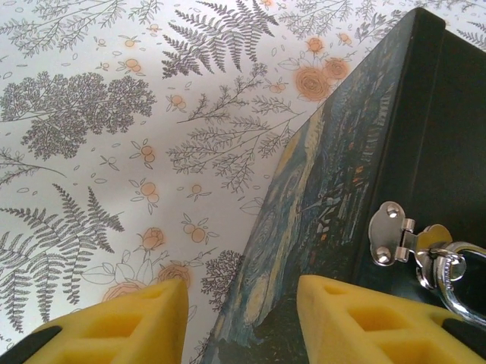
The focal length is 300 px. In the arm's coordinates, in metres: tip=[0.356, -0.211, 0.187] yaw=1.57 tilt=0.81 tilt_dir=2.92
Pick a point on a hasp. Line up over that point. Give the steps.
Hasp: at (396, 236)
Spot straight below the gripper: (207, 287)
Gap right in the image ≈ 0.049 m
Gap up in the image ≈ 0.017 m
Image right, in the arm's axes = (cos(yaw), sin(yaw)) = (cos(1.57), sin(1.57)) = (0.001, 1.000)
Image up, in the arm's axes = (-sin(yaw), cos(yaw)) = (-1.000, 0.001)
Move = gap right × image right + gap up × image up = 0.049 × (0.001, 1.000) + 0.017 × (-1.000, 0.001) = (-0.017, 0.049) m
Target = tip + move = (0.356, -0.211) + (-0.017, 0.049) = (0.339, -0.162) m
Distance to move = √((-0.017)² + 0.049²) = 0.052 m
Already lined up (within 0.02 m)? 0.052 ≥ 0.02, so no
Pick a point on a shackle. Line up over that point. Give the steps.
Shackle: at (456, 300)
Spot straight below the gripper: (207, 287)
Gap right in the image ≈ 0.065 m
Gap up in the image ≈ -0.004 m
Image right, in the arm's axes = (cos(yaw), sin(yaw)) = (cos(1.57), sin(1.57)) = (0.001, 1.000)
Image up, in the arm's axes = (-sin(yaw), cos(yaw)) = (-1.000, 0.001)
Move = gap right × image right + gap up × image up = 0.065 × (0.001, 1.000) + (-0.004) × (-1.000, 0.001) = (0.004, 0.065) m
Target = tip + move = (0.356, -0.211) + (0.004, 0.065) = (0.360, -0.146) m
Distance to move = √(0.004² + 0.065²) = 0.065 m
Already lined up (within 0.02 m)? 0.065 ≥ 0.02, so no
